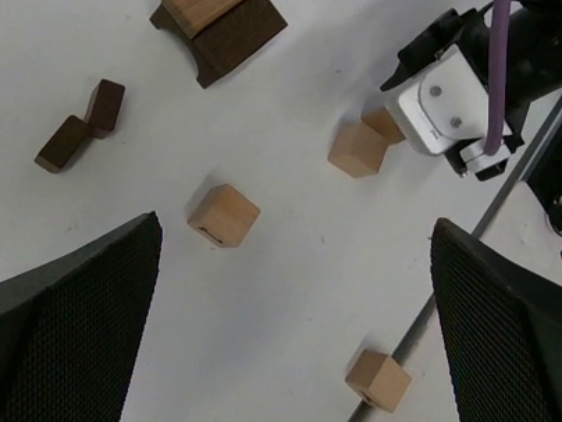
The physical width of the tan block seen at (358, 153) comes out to 42 mm.
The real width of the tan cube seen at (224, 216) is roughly 35 mm.
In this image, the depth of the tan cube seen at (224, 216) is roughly 345 mm.
